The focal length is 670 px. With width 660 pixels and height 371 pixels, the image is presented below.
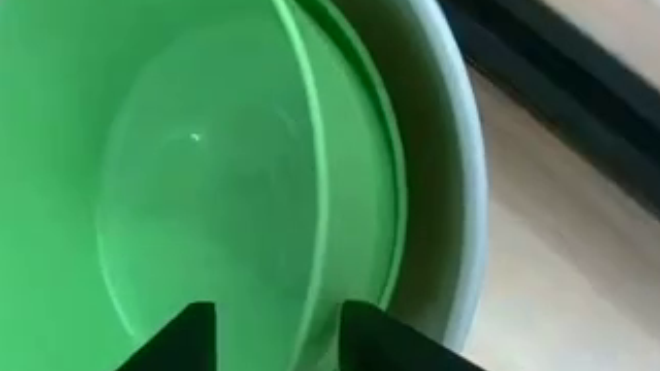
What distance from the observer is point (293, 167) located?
0.524 ft

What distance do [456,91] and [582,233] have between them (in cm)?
8.7

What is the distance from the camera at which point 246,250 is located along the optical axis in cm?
16.6

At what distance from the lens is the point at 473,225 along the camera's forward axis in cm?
11.4

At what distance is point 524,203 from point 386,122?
0.073m

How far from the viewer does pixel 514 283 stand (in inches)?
7.36

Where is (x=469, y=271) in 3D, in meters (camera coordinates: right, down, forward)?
(0.022, 0.014, 0.115)

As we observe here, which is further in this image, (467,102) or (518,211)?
(518,211)

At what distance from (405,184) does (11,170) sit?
10.4 centimetres

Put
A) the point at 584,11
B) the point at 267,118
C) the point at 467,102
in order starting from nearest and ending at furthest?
1. the point at 467,102
2. the point at 267,118
3. the point at 584,11

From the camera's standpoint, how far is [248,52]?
15.8 cm

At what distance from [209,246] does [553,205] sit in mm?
90

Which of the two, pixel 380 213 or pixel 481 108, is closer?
pixel 380 213

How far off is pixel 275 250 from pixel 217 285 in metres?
0.019

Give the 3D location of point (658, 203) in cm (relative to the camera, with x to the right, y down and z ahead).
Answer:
(7.5, 0.5, 16.8)

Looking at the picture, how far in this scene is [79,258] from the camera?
0.177m

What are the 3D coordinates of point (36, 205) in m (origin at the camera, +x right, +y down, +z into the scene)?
(-0.079, 0.005, 0.171)

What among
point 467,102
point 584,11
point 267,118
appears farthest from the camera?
point 584,11

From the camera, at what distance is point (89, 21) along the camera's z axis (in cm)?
15.7

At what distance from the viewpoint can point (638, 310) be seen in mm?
181

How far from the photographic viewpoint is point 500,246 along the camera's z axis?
0.616 feet

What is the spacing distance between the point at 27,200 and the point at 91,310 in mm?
34
